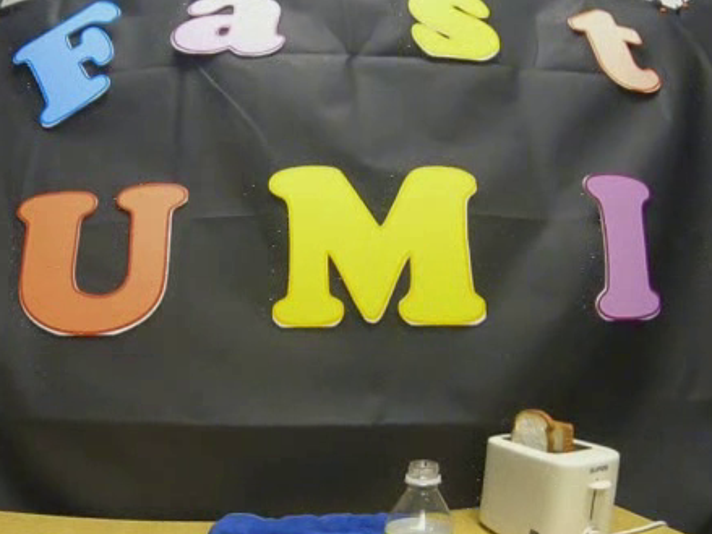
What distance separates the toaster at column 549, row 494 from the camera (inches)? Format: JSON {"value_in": 20.9}
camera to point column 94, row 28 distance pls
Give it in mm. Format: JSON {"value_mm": 933}
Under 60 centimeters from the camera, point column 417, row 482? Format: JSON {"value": true}
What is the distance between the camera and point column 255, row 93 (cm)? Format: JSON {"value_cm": 88.9}
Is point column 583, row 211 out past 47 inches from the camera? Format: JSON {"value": false}
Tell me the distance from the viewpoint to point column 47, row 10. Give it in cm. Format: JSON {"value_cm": 94.7}
